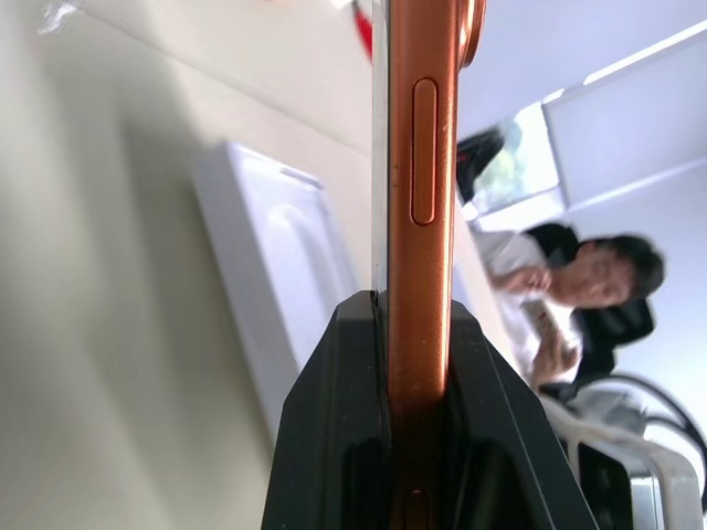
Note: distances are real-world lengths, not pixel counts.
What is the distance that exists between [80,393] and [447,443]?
0.107m

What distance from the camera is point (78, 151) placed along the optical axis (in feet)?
0.481

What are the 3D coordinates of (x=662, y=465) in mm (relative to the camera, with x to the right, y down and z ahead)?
(125, 81, 173)

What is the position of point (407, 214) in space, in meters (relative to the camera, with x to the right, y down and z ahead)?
(0.008, -0.007, 0.062)

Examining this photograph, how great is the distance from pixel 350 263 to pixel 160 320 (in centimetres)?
15.9

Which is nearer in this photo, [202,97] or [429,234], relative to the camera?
[429,234]

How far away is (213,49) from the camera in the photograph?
24.1 cm

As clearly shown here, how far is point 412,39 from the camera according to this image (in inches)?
2.40

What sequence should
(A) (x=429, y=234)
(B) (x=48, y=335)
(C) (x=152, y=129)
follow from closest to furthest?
(A) (x=429, y=234)
(B) (x=48, y=335)
(C) (x=152, y=129)

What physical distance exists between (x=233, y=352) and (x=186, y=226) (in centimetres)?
5.4

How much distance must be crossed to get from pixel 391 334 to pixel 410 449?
18 mm

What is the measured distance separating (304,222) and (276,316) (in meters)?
0.092

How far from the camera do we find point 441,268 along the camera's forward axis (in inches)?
2.48

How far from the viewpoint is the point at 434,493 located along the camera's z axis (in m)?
0.065

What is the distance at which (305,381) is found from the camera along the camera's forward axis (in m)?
0.069

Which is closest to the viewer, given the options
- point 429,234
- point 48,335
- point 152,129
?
point 429,234

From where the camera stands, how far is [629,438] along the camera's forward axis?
193mm

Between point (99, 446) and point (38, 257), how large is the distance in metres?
0.056

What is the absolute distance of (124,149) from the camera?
16.4 centimetres

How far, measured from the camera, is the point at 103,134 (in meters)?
0.158

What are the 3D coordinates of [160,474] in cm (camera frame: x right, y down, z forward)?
(-5.9, 6.4, 13.1)

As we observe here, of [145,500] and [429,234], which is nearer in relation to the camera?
[429,234]

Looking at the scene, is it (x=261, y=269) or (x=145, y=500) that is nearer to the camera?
(x=145, y=500)
